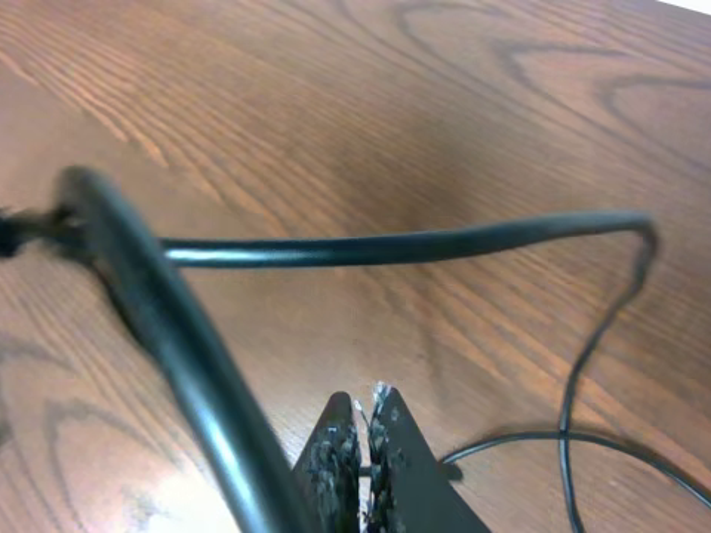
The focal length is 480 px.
distance camera the spot at pixel <562, 135>
[A] 10 in
[B] 15 in
[B]
Estimate how far from the lens the spot at pixel <554, 444> is.
[A] 8 in
[B] 4 in
[C] 6 in
[D] 12 in
[D]
How much is the distance from the spot at pixel <562, 135> to the spot at pixel <0, 422>?
[A] 34 in
[B] 12 in
[C] 20 in
[D] 7 in
[C]
Find the distance between the spot at pixel <554, 444> and the spot at pixel <575, 64>.
[A] 88 in
[B] 45 in
[C] 23 in
[D] 12 in
[D]
Is the spot at pixel <0, 422> nearer than 37 in to the camera or not?
[A] Yes
[B] No
[A]
how far between the spot at pixel <588, 142> and the spot at pixel <480, 270>
[A] 5 in
[B] 10 in
[C] 20 in
[D] 38 in
[A]
Work out how far the spot at pixel <575, 64> is from the camera's viewpoint.
[A] 16 in
[B] 2 in
[C] 4 in
[D] 8 in
[A]
the spot at pixel <588, 142> further than 8.4 in from cam
[A] No
[B] Yes
[B]
